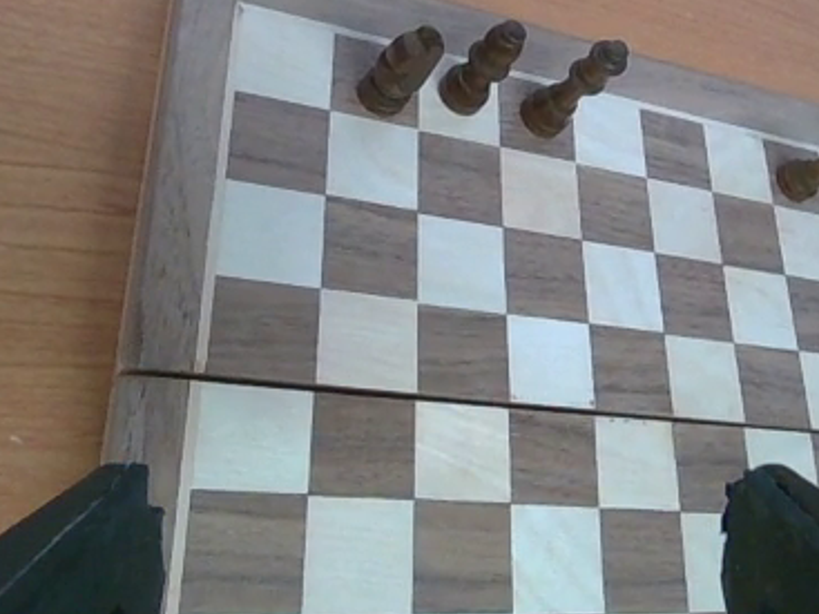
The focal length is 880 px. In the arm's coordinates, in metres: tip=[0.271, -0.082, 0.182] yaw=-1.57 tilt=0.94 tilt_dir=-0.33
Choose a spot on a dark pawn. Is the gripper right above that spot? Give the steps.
Dark pawn: at (467, 83)
Going straight down, the gripper lands at: (203, 571)
Error right in the picture ≈ 0.068 m
Error up in the picture ≈ 0.152 m
Picture right, in the arm's axes = (cos(yaw), sin(yaw)) = (cos(-1.57), sin(-1.57)) = (0.001, -1.000)
Picture up, in the arm's axes = (-sin(yaw), cos(yaw)) = (1.000, 0.001)
Move = error right × picture right + error up × picture up = 0.068 × (0.001, -1.000) + 0.152 × (1.000, 0.001) = (0.152, -0.068) m
Target = tip + move = (0.271, -0.082) + (0.152, -0.068) = (0.423, -0.150) m
Length of the move = √(0.152² + (-0.068)²) = 0.167 m
Lined up (within 0.02 m)? 0.167 ≥ 0.02, so no
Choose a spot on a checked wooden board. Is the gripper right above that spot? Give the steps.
Checked wooden board: at (456, 367)
Going straight down, the gripper lands at: (203, 571)
Error right in the picture ≈ 0.069 m
Error up in the picture ≈ 0.059 m
Picture right, in the arm's axes = (cos(yaw), sin(yaw)) = (cos(-1.57), sin(-1.57)) = (0.001, -1.000)
Picture up, in the arm's axes = (-sin(yaw), cos(yaw)) = (1.000, 0.001)
Move = error right × picture right + error up × picture up = 0.069 × (0.001, -1.000) + 0.059 × (1.000, 0.001) = (0.059, -0.069) m
Target = tip + move = (0.271, -0.082) + (0.059, -0.069) = (0.330, -0.151) m
Length of the move = √(0.059² + (-0.069)²) = 0.091 m
Lined up (within 0.02 m)? 0.091 ≥ 0.02, so no
